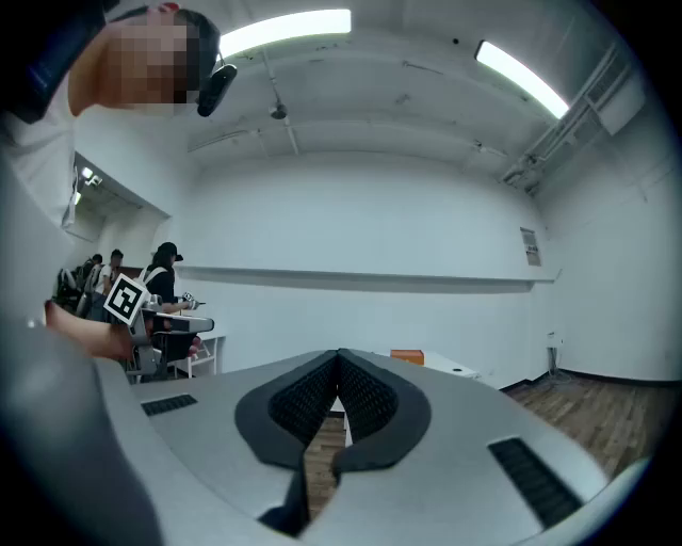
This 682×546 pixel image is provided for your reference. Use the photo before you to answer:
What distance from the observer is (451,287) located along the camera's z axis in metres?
1.565

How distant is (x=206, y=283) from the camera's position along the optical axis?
167.4cm

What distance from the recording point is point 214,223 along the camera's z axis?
168.8 centimetres

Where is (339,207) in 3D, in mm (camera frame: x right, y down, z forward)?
(-17, -671, 1649)

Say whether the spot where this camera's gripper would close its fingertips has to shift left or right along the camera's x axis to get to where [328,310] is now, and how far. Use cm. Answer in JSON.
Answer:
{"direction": "left", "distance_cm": 11.5}

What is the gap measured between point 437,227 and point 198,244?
284.5 cm

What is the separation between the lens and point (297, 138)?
165.8 cm

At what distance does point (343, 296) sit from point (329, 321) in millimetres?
279

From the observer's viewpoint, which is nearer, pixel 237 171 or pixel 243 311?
pixel 243 311

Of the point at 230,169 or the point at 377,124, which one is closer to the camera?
the point at 377,124

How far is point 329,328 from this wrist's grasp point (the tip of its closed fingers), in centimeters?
151.5

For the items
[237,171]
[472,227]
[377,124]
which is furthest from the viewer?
[237,171]

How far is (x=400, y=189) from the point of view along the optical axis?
5.522ft

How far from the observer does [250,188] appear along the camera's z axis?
5.834 feet

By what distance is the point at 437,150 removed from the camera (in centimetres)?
165.4

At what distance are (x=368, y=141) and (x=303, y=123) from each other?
81.5 cm

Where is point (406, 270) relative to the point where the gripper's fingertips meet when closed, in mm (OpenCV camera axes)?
(632, -53, 1364)

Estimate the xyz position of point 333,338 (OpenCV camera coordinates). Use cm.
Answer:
(-7.8, 66.7, 150.2)

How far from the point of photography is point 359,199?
5.456 ft

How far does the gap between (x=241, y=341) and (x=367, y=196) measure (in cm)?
211.1

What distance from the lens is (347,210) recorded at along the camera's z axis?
1637 mm

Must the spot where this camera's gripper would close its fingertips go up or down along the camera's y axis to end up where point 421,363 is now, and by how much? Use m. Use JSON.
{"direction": "down", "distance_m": 0.619}

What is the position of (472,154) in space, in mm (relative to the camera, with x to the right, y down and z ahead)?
(1732, -1532, 1484)

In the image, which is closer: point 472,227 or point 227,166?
point 472,227

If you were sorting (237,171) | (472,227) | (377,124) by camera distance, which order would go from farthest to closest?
(237,171)
(472,227)
(377,124)

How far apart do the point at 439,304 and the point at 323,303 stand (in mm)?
1220

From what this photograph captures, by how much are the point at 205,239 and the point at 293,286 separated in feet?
4.347
